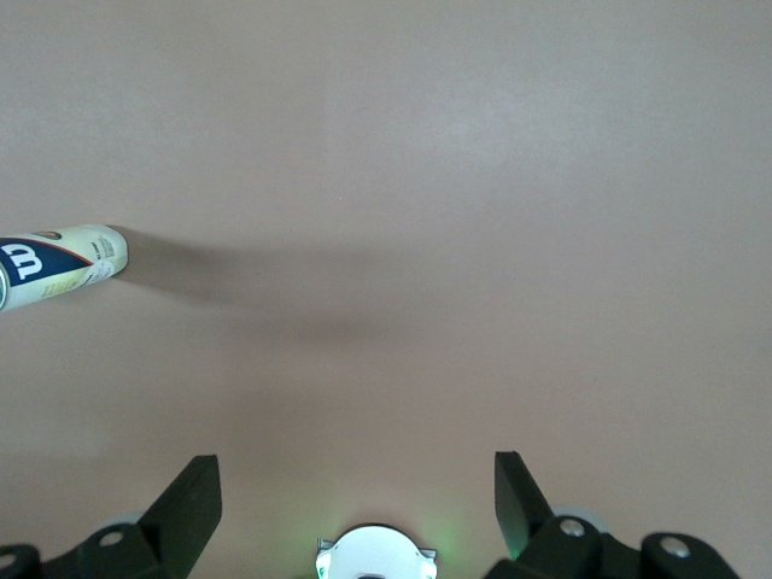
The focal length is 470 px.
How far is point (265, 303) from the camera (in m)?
0.644
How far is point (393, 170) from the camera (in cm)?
59.4
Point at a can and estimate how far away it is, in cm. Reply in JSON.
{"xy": [44, 264], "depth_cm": 48.7}
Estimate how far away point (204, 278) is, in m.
0.640
